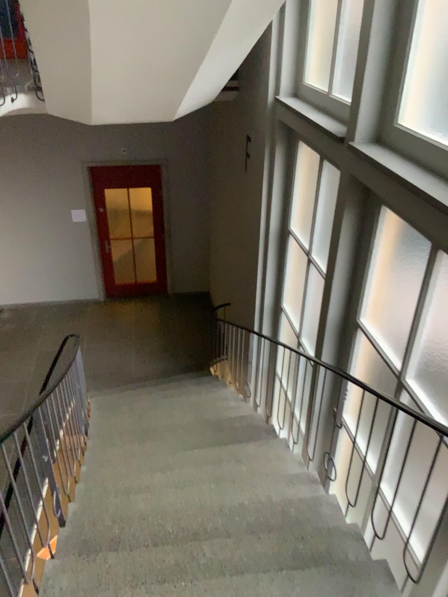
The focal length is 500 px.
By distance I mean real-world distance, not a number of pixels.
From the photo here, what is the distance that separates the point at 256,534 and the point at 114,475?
1.28 meters

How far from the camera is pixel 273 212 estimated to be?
4805 mm

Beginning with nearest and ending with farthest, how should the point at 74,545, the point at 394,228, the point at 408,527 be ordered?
the point at 408,527, the point at 74,545, the point at 394,228

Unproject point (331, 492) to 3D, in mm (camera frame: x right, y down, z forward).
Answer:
(669, 1236, 3100)

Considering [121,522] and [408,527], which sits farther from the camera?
[121,522]

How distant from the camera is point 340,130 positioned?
3197mm

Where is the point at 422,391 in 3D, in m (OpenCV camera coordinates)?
(1.09, 0.54, 2.73)

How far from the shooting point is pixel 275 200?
188 inches

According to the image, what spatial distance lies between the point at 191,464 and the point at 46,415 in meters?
1.30

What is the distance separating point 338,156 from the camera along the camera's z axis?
3.14m

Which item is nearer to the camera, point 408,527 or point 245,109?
point 408,527

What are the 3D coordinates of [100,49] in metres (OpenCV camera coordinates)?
(-0.77, -1.53, 3.15)

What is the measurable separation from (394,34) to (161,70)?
1599 mm

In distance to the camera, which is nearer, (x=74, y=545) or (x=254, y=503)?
(x=74, y=545)

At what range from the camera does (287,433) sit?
4168 millimetres

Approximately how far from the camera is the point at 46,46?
3203 mm

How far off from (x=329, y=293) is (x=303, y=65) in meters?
2.01

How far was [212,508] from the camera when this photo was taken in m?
2.98

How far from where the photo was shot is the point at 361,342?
345cm

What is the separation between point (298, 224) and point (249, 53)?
161 centimetres

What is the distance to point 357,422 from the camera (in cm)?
317

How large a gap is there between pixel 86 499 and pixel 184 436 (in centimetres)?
140

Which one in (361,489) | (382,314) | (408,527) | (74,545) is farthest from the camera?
(382,314)
